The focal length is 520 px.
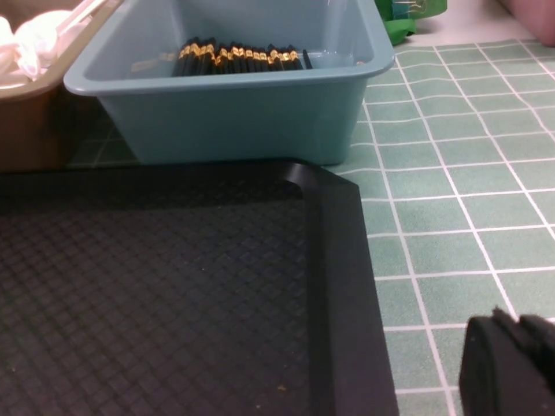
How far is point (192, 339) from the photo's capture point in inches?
11.47

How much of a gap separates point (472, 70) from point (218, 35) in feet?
0.94

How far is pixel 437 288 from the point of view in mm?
314

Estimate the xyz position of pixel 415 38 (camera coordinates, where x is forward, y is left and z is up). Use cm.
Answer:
(63.9, -16.9, 20.8)

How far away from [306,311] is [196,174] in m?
0.16

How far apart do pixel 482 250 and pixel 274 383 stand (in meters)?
0.17

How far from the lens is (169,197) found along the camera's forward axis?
0.40m

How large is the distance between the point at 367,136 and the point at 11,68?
0.30m

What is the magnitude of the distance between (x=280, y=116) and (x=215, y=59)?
0.747 ft

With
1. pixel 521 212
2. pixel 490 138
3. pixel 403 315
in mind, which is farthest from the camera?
pixel 490 138

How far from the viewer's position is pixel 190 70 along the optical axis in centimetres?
56.2

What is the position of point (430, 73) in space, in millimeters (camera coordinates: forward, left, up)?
(558, -165, 145)

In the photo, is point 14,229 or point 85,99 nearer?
point 14,229

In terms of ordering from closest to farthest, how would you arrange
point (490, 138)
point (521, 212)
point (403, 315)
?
point (403, 315)
point (521, 212)
point (490, 138)

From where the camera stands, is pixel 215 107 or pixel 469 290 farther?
pixel 215 107

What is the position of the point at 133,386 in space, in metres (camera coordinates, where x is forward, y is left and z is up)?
(0.270, 0.072, -0.091)

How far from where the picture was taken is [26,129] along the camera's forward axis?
39.9 centimetres

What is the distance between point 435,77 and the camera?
0.55 meters

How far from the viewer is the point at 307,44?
23.80 inches

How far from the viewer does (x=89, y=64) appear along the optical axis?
0.40 meters

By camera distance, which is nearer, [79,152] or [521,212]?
[521,212]

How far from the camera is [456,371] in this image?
0.876ft

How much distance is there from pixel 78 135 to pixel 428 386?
1.164 ft
